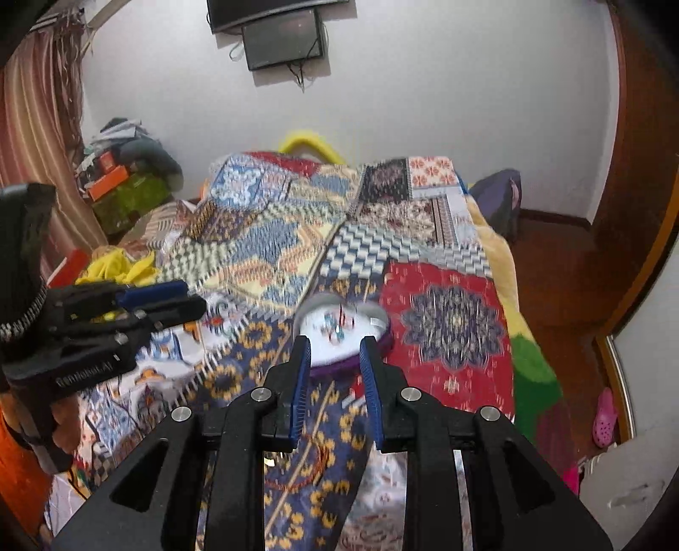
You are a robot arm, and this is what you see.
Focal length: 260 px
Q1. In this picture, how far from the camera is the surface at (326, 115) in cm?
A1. about 119.0 cm

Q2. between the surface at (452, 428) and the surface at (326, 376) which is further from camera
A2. the surface at (326, 376)

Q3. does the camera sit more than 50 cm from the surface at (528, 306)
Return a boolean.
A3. true

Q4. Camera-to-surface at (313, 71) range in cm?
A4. about 102.0 cm

